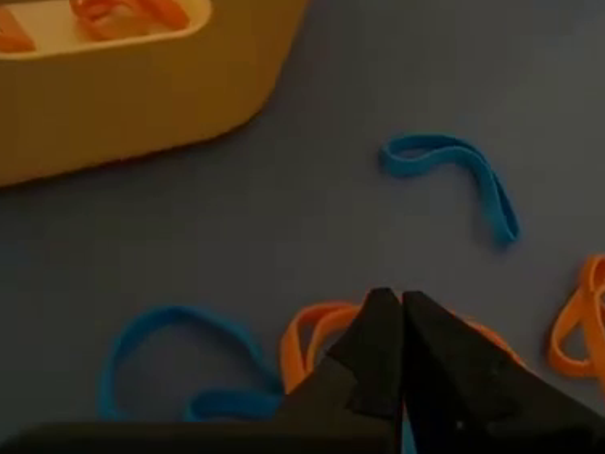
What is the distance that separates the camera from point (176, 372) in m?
0.14

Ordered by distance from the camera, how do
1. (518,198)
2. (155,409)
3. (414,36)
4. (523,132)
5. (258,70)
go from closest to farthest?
(155,409), (258,70), (518,198), (523,132), (414,36)

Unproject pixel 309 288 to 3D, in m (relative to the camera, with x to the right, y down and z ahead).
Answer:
(0.003, 0.019, 0.157)

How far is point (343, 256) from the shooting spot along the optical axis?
0.17m

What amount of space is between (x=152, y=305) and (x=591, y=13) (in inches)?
11.10

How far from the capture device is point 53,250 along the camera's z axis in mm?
151

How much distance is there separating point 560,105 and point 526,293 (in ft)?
0.35

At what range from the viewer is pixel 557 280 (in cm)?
17.4

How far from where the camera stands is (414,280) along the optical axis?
0.540ft

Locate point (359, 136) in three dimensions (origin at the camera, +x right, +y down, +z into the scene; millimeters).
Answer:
(22, -34, 195)

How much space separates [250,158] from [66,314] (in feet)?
0.24

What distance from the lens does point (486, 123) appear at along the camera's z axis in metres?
0.21

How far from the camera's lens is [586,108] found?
0.23 meters

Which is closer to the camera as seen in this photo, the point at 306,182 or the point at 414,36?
the point at 306,182

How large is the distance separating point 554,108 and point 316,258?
5.58 inches

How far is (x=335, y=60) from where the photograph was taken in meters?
0.22

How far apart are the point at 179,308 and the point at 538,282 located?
0.385 feet

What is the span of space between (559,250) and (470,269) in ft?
0.13

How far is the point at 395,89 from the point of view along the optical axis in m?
0.21

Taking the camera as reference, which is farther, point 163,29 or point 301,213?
point 163,29

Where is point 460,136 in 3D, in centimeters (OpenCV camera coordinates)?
(6.4, -3.7, 20.5)

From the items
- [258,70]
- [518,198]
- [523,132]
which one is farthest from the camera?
[523,132]
